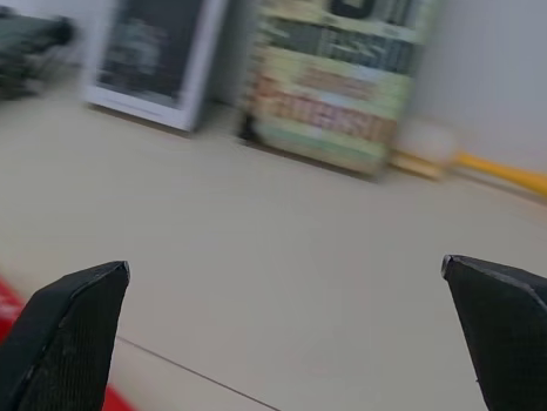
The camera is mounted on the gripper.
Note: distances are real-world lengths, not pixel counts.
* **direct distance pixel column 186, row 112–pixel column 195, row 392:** 35.5 centimeters
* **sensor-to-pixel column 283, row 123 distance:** 52.0 centimeters
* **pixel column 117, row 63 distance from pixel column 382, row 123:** 32.1 centimeters
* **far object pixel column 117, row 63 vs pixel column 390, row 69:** Pixel column 117, row 63
